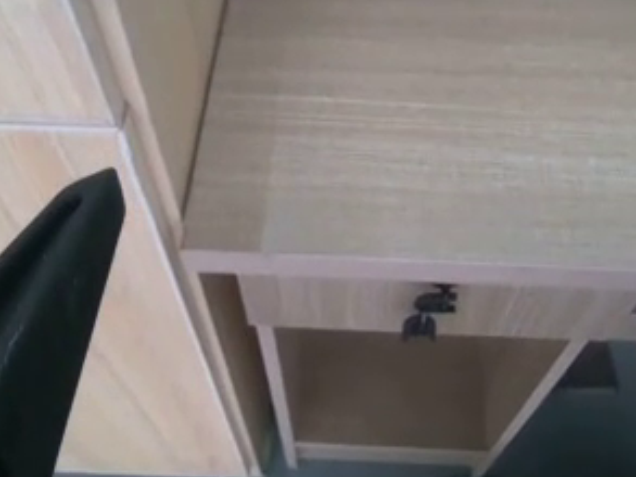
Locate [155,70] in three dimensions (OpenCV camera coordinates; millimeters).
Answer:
(-83, -84, 360)

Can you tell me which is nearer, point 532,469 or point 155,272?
point 155,272

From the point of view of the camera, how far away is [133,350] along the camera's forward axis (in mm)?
570

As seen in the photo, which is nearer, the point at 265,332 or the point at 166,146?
the point at 166,146

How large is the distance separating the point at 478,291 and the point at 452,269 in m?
0.05

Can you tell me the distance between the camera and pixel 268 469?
101.2 cm

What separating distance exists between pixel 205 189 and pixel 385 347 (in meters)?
0.59

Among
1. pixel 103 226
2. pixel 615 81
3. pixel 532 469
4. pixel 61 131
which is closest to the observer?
pixel 103 226

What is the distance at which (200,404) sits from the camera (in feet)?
2.22

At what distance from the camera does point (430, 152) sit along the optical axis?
46.5 cm

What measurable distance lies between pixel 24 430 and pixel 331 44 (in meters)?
0.46

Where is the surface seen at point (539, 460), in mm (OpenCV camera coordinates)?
(304, 310, 1016)

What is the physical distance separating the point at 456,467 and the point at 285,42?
70.8cm

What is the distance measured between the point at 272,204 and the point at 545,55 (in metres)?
0.23

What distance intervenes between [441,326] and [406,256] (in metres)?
0.12

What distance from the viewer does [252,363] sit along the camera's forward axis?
0.73 m

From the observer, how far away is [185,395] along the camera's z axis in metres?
0.66

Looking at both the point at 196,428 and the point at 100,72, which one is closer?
the point at 100,72

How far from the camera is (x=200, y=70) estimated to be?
466mm

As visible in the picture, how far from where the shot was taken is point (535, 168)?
460 mm

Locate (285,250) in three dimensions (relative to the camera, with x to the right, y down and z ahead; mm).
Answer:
(-21, 7, 426)

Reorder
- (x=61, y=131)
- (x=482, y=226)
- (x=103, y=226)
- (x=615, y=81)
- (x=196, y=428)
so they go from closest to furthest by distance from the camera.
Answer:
1. (x=103, y=226)
2. (x=61, y=131)
3. (x=482, y=226)
4. (x=615, y=81)
5. (x=196, y=428)

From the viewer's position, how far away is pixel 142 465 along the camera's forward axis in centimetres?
88.3
